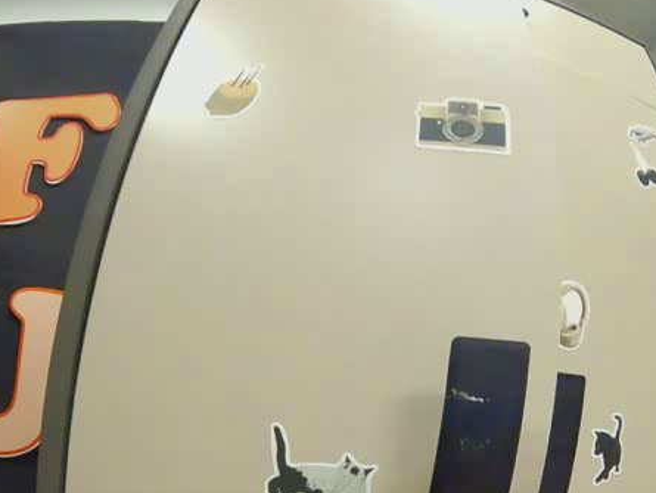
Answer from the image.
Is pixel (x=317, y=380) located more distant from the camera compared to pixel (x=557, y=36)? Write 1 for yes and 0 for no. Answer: 0
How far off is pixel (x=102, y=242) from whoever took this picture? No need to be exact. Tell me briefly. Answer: About 10 inches.
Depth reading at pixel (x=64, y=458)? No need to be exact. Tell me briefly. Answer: It's about 8 inches away.
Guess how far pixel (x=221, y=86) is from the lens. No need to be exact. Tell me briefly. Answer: About 12 inches.
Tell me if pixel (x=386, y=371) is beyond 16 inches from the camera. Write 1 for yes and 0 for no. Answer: 0
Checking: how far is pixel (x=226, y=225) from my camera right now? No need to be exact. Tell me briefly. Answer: The depth is 11 inches.
